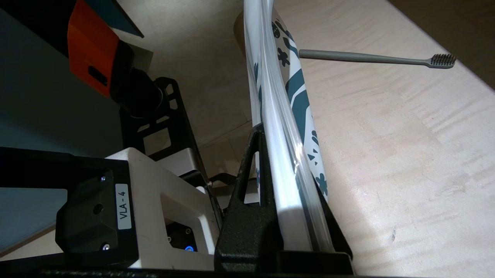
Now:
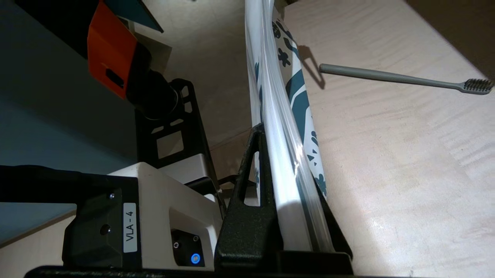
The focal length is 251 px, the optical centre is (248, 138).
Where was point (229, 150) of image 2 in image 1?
[217, 150]
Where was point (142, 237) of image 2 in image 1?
[136, 215]
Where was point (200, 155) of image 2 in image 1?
[188, 149]
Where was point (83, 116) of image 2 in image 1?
[65, 122]
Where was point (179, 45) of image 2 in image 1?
[160, 49]
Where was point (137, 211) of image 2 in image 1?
[129, 191]
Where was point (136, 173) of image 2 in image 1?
[126, 157]
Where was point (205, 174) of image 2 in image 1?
[194, 167]
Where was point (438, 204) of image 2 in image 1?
[415, 169]
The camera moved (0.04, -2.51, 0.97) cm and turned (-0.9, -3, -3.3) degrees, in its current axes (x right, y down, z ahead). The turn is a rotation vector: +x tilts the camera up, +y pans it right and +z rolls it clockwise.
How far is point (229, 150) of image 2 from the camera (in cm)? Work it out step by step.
In image 1: (217, 150)
Lens distortion: small
Corrected for the turn = (217, 150) rotated by (0.9, 3, 3.3) degrees = (230, 145)
Disparity in y = 145 - 150 = -5 px, too small to triangulate
Depth ≈ 122.0 cm
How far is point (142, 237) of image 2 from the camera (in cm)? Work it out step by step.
In image 1: (136, 215)
Lens distortion: small
Corrected for the turn = (136, 215) rotated by (0.9, 3, 3.3) degrees = (148, 203)
Disparity in y = 203 - 237 = -34 px
Pixels from centre = 203 - 138 = 65 px
Depth = (focal length · move down - pixels from centre · move ahead) / disparity = (251 · (-2.51) - 65 · 0.97) / (-34) = (-630.01 - 63.05) / (-34) = -693.06 / (-34) = 20.4 cm
